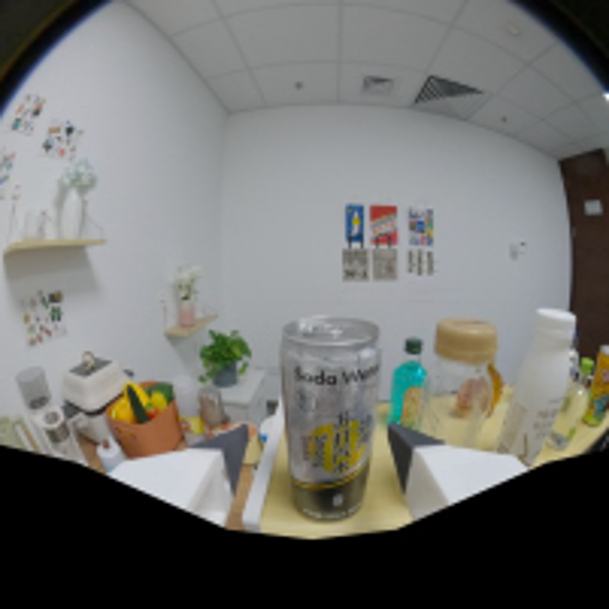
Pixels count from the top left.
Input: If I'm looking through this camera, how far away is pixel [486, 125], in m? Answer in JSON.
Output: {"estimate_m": 1.536}
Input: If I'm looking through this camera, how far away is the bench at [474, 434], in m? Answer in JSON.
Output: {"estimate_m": 0.125}
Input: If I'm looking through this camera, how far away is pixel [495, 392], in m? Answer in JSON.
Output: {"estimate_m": 0.233}
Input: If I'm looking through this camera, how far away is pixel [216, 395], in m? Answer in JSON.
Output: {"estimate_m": 0.598}
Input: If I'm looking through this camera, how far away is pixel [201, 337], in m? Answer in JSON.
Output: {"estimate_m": 1.651}
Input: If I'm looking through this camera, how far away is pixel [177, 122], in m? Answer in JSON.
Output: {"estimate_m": 1.094}
